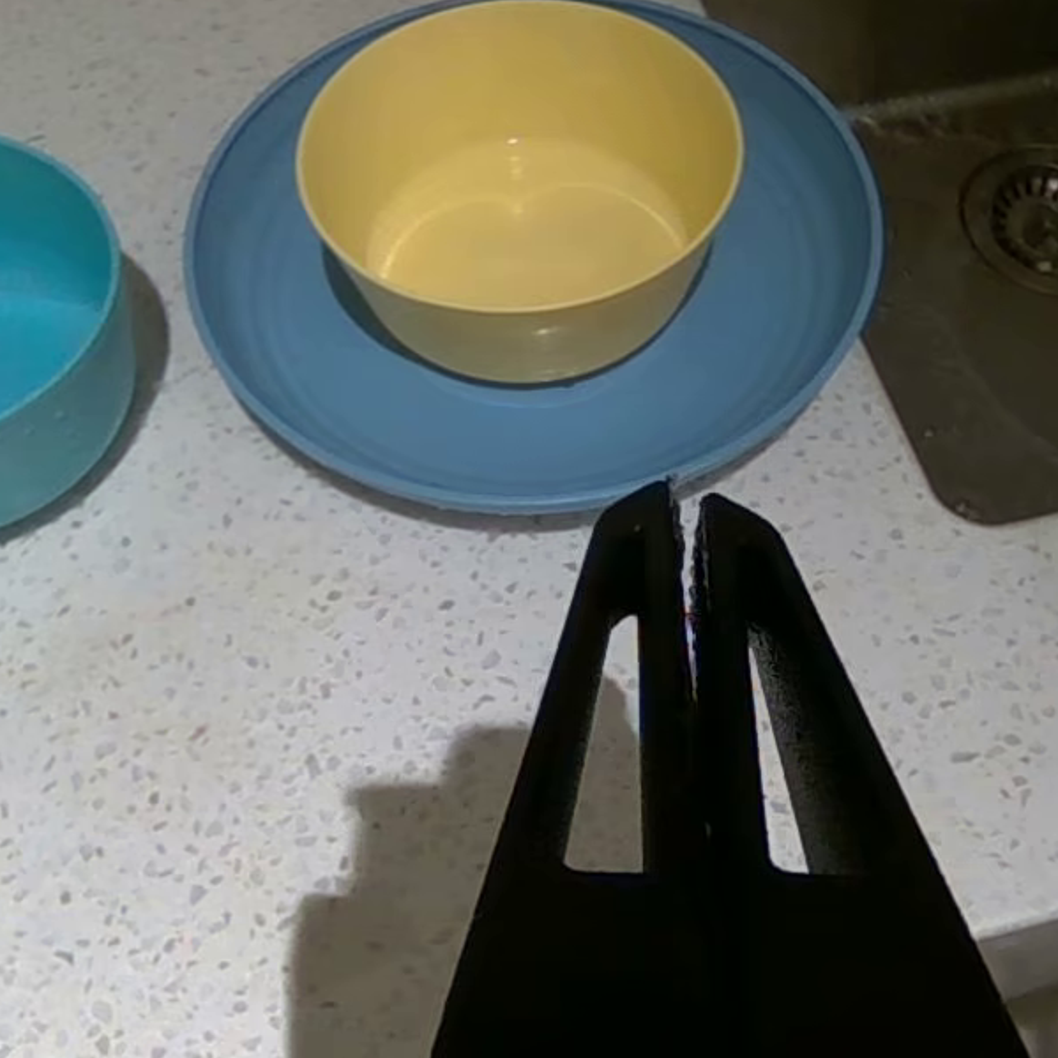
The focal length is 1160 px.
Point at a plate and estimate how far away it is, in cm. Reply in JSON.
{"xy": [454, 442], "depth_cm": 33.4}
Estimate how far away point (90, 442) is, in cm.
31.5
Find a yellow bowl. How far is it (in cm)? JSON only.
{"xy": [516, 163], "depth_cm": 37.9}
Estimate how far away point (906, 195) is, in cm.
66.2
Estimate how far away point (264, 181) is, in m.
0.363
